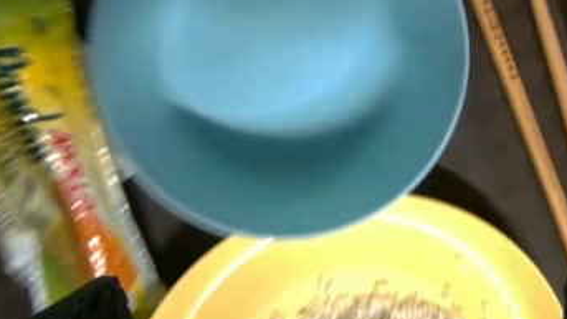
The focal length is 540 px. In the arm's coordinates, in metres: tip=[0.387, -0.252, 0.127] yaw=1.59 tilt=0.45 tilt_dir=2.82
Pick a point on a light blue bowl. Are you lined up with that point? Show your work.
Light blue bowl: pixel (278, 48)
Where the gripper would land: (295, 206)
Gap right in the image: about -0.004 m
Gap up in the image: about 0.053 m
Image right, in the arm's axes = (cos(yaw), sin(yaw)) = (cos(1.59), sin(1.59)) = (-0.019, 1.000)
Image up, in the arm's axes = (-sin(yaw), cos(yaw)) = (-1.000, -0.019)
Move = gap right * image right + gap up * image up = -0.004 * (-0.019, 1.000) + 0.053 * (-1.000, -0.019) = (-0.053, -0.005) m
New position = tip + move = (0.387, -0.252) + (-0.053, -0.005) = (0.334, -0.257) m
Length of the move = sqrt((-0.053)^2 + (-0.005)^2) = 0.053 m
Lined up (within 0.02 m)? 0.053 >= 0.02, so no
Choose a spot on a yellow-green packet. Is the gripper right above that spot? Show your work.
Yellow-green packet: pixel (30, 147)
Where the gripper would land: (295, 206)
Gap right in the image: about -0.087 m
Gap up in the image: about 0.018 m
Image right, in the arm's axes = (cos(yaw), sin(yaw)) = (cos(1.59), sin(1.59)) = (-0.019, 1.000)
Image up, in the arm's axes = (-sin(yaw), cos(yaw)) = (-1.000, -0.019)
Move = gap right * image right + gap up * image up = -0.087 * (-0.019, 1.000) + 0.018 * (-1.000, -0.019) = (-0.016, -0.087) m
New position = tip + move = (0.387, -0.252) + (-0.016, -0.087) = (0.371, -0.339) m
Length of the move = sqrt((-0.016)^2 + (-0.087)^2) = 0.088 m
Lined up (within 0.02 m)? 0.088 >= 0.02, so no
